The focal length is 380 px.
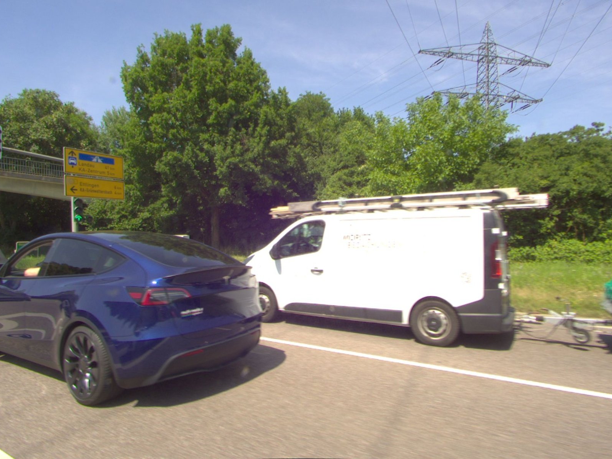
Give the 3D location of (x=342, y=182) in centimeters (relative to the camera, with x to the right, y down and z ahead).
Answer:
(234, -290, 2407)

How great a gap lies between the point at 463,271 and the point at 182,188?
20272mm

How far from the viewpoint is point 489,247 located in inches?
196

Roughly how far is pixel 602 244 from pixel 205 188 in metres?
21.9

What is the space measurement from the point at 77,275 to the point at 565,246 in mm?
16984

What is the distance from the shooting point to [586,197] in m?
14.7

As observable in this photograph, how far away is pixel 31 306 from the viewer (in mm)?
3924

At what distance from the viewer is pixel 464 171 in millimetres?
16759

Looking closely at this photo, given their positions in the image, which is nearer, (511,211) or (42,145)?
(511,211)

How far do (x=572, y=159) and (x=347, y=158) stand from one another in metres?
12.7

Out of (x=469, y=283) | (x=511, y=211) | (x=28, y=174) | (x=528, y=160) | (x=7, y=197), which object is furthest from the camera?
(x=7, y=197)

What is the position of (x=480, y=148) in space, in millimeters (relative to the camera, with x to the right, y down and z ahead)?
(7336, -3279, 15952)

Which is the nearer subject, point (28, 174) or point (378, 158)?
point (378, 158)

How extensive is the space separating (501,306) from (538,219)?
1355 cm

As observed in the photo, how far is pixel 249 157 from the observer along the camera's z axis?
2051 centimetres

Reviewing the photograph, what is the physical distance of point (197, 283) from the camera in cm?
347

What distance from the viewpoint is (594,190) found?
47.5ft

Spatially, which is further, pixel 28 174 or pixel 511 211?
pixel 28 174

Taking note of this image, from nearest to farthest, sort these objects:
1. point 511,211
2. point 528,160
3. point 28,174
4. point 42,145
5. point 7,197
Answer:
point 511,211, point 528,160, point 28,174, point 42,145, point 7,197

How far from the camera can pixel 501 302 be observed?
193 inches

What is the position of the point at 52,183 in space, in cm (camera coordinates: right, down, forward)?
(-1890, -330, 2780)

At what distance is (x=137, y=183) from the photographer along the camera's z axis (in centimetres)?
2412

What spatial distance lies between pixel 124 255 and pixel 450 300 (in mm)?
4104
